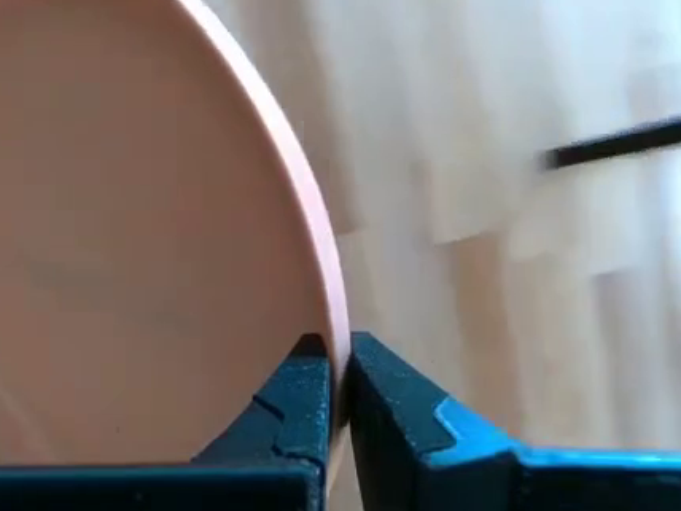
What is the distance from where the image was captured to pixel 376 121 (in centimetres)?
28.7

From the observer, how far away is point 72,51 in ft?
0.392

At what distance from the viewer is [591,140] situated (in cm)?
32.0

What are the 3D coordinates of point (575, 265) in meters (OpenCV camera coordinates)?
(0.141, 0.006, 0.327)

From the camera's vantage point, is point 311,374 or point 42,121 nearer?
point 311,374

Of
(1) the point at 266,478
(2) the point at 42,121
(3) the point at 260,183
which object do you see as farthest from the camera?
(2) the point at 42,121

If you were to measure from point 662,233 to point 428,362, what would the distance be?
168 mm

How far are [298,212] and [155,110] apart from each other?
0.047m

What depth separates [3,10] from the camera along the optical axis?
0.403 ft

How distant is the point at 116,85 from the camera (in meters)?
0.118

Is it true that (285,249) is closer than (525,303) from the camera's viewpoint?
Yes

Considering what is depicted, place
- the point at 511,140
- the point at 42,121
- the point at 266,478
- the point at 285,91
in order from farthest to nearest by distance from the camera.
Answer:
the point at 511,140, the point at 285,91, the point at 42,121, the point at 266,478

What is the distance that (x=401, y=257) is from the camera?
0.980 feet

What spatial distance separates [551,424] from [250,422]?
0.317 m

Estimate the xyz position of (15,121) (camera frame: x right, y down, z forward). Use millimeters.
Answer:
(-90, -37, 134)

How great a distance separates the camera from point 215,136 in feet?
0.365

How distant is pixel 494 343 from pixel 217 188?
246 mm

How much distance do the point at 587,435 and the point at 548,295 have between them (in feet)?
0.324

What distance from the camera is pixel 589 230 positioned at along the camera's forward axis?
327 mm

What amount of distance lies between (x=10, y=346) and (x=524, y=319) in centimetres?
27.3

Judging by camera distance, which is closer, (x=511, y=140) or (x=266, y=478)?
(x=266, y=478)

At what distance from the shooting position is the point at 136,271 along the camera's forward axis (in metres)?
0.132

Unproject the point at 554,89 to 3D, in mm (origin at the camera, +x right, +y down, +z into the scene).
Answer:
(121, -95, 311)
